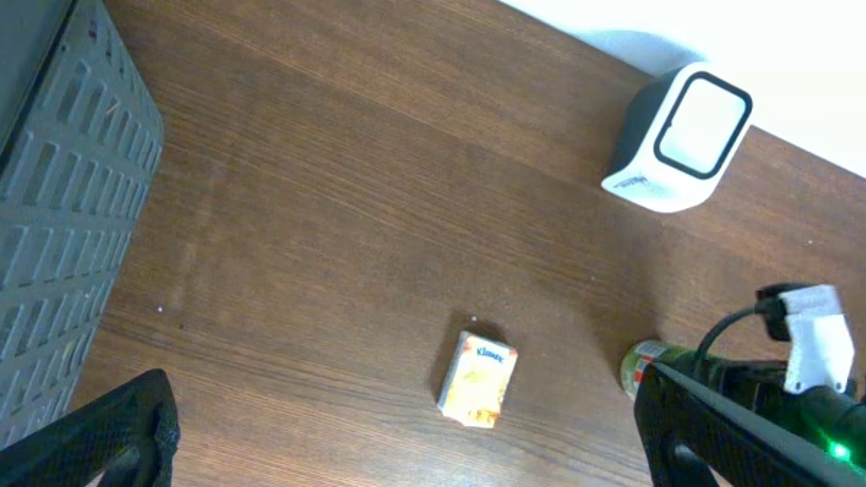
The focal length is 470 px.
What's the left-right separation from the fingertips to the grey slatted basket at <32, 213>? left: 15.6 centimetres
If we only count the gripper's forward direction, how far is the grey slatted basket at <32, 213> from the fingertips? 10.5 centimetres
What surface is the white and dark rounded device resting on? A brown wooden surface
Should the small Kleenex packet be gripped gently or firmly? Gently
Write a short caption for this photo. Robot gripper above a wooden floor
